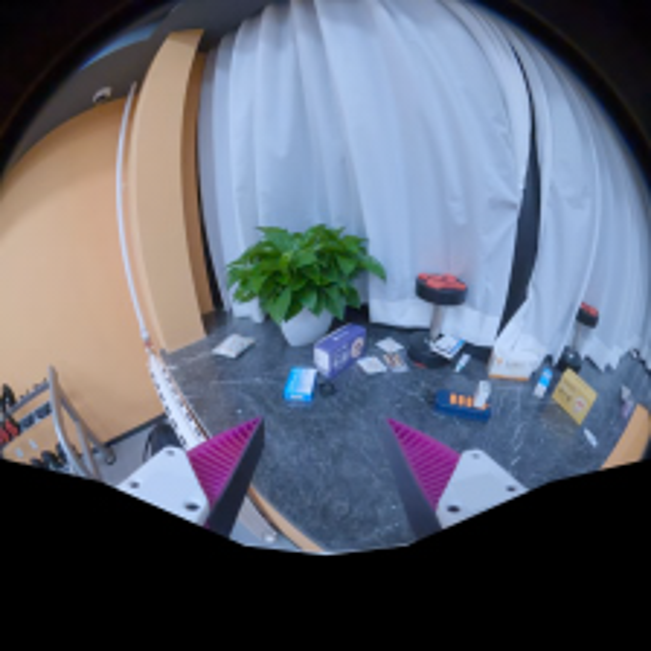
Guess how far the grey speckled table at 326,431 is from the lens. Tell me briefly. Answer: 564 millimeters, roughly.
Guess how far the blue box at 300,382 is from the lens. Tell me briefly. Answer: 684 millimeters, roughly.
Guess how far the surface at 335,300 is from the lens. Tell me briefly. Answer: 736 millimeters, roughly.
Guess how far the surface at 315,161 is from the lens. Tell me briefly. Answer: 723 millimeters, roughly.
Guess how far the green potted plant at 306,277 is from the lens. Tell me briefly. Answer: 673 millimeters, roughly.
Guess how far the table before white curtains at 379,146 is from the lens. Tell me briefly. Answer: 551 millimeters, roughly.
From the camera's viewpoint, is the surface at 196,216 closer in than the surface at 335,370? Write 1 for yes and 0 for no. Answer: 0
